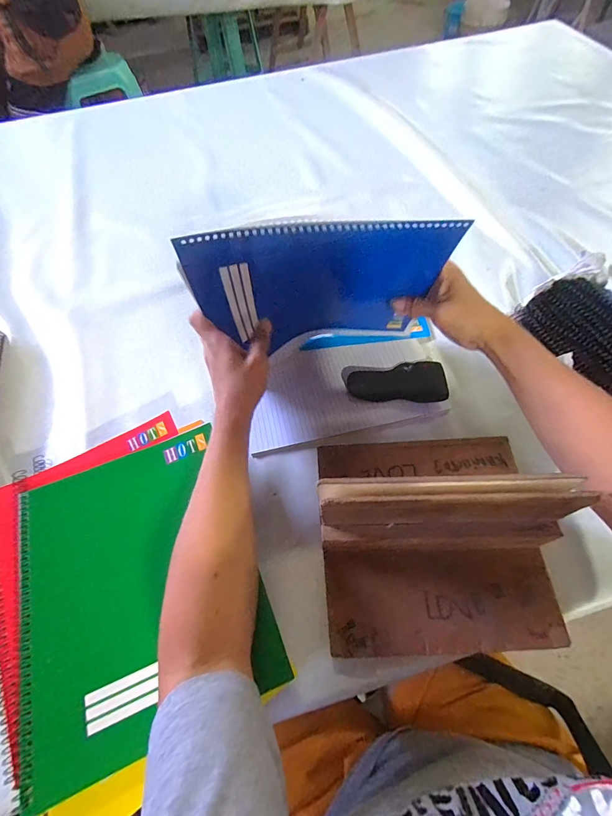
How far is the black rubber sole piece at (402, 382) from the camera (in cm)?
45.9
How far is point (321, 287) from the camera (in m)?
0.369
